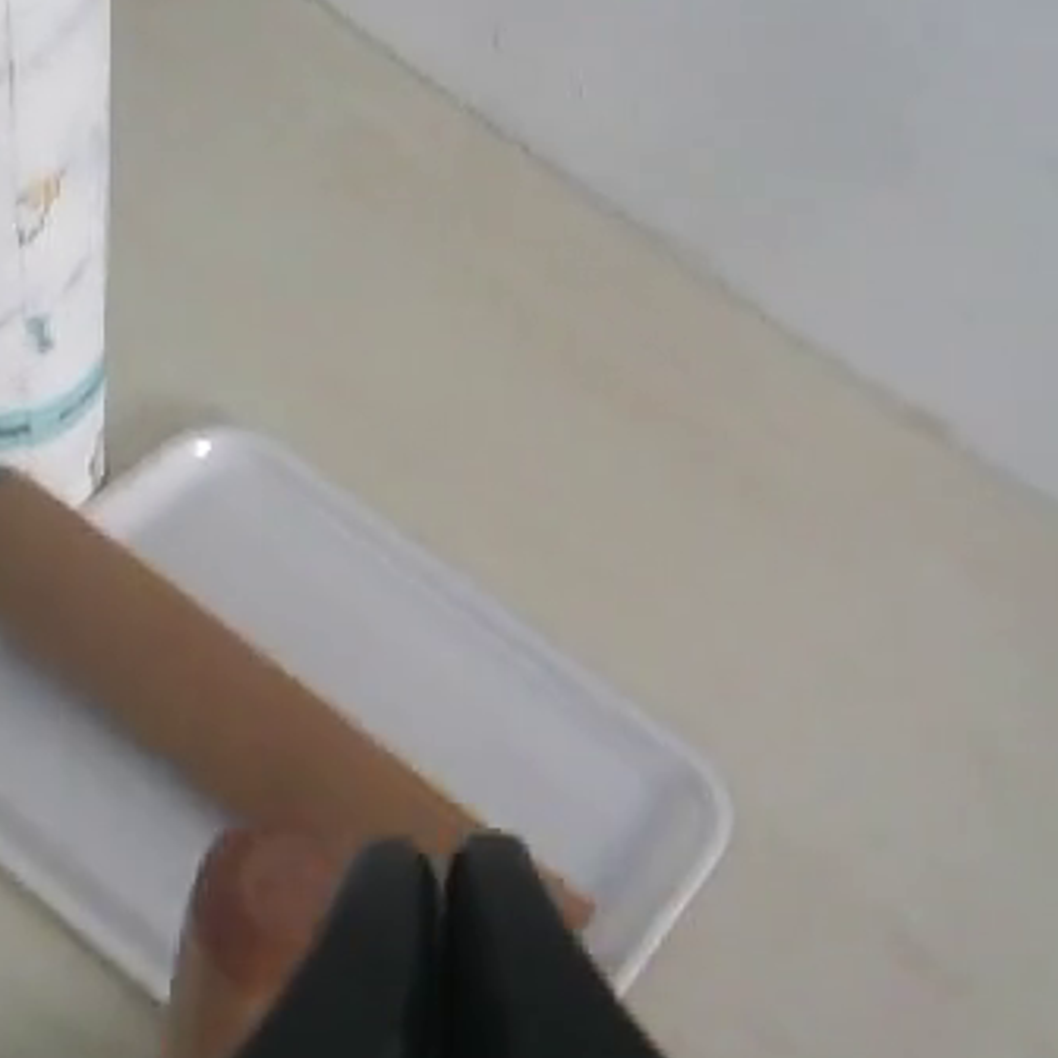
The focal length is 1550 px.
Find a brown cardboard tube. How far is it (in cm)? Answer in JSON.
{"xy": [67, 593], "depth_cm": 51.7}
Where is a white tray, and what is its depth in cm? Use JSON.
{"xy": [360, 615], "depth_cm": 59.6}
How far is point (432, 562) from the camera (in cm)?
61.0
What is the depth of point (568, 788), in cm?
56.5
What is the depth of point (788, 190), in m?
0.692
